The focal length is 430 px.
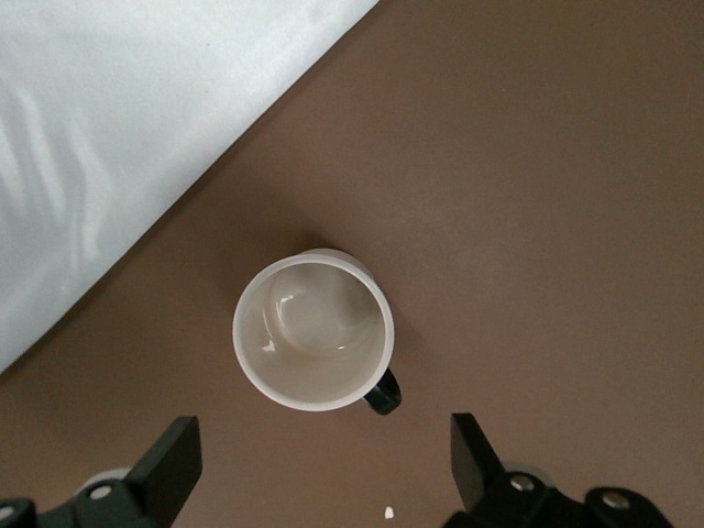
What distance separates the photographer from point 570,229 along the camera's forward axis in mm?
325

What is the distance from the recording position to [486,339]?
337 mm

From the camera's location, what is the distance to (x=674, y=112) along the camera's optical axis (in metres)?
0.313

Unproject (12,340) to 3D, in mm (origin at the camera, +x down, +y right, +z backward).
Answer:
(60, -275, -340)

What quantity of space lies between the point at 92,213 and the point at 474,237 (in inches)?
11.62

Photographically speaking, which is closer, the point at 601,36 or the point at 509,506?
the point at 509,506

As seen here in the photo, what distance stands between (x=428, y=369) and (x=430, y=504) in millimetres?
119

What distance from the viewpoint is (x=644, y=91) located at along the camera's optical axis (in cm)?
31.2

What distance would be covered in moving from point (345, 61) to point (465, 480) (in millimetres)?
286

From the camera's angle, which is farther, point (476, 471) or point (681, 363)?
point (681, 363)

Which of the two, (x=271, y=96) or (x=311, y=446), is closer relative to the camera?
(x=271, y=96)

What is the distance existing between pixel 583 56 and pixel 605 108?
41mm

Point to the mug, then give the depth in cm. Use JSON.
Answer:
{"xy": [312, 329], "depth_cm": 33.4}

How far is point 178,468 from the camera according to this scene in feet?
0.428

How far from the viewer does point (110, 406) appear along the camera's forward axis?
0.349 m

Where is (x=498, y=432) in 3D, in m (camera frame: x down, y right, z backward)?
(0.137, 0.118, -0.346)

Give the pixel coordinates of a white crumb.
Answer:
[388,513]

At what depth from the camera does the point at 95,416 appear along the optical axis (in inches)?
13.78

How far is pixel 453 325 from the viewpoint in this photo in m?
0.336
